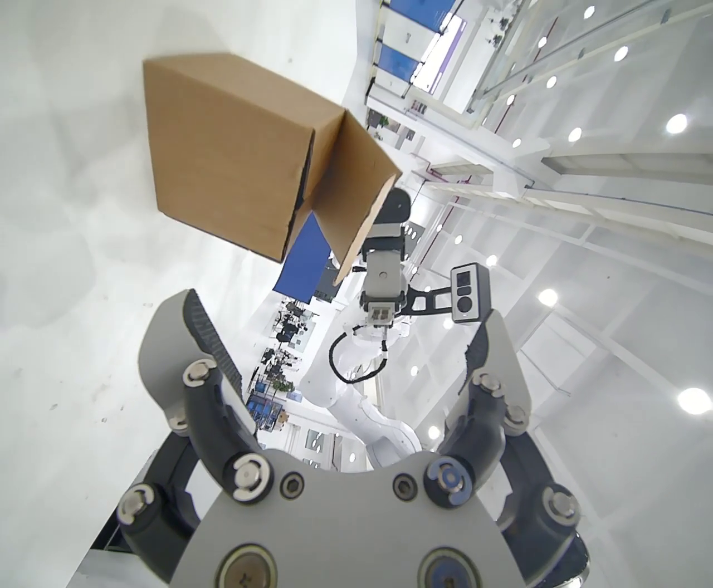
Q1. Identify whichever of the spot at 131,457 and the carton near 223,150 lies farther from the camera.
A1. The spot at 131,457

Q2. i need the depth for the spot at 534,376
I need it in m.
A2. 7.564m

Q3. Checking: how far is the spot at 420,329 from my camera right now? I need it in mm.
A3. 9226mm

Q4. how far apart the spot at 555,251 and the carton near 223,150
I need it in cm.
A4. 1023.7cm

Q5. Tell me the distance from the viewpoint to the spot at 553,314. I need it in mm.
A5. 7859mm

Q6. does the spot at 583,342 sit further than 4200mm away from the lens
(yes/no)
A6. Yes

